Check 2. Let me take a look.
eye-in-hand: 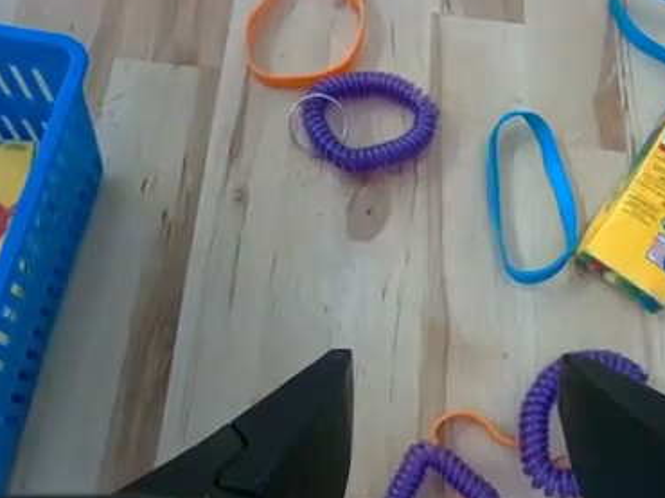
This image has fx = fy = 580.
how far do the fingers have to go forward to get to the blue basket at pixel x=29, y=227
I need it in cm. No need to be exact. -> About 6 centimetres
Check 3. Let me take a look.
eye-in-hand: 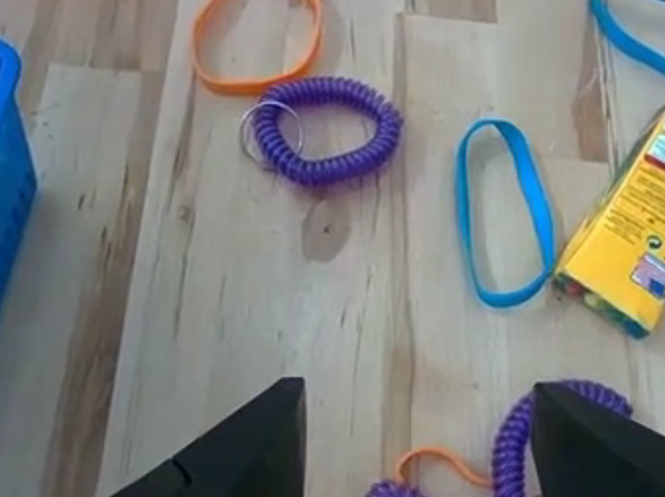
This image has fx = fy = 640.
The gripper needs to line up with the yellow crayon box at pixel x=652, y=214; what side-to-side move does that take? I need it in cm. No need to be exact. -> Right: 10 centimetres
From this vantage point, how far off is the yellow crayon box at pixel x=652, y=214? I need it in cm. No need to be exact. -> About 23 centimetres
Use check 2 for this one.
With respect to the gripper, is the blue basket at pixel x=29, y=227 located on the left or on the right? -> Left
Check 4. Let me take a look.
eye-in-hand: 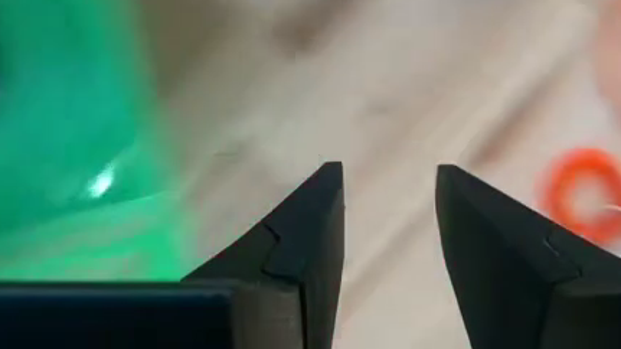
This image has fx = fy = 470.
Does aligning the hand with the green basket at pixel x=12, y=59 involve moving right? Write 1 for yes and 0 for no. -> 0
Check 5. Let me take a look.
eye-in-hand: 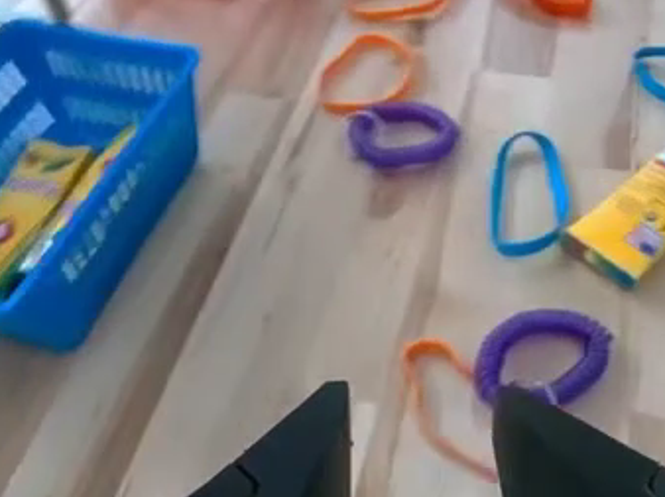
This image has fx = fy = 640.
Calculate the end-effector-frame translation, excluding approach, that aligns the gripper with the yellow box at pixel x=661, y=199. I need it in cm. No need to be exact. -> Right: 12 centimetres, up: 0 centimetres
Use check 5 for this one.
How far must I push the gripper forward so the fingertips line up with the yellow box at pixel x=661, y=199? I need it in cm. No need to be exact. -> About 18 centimetres
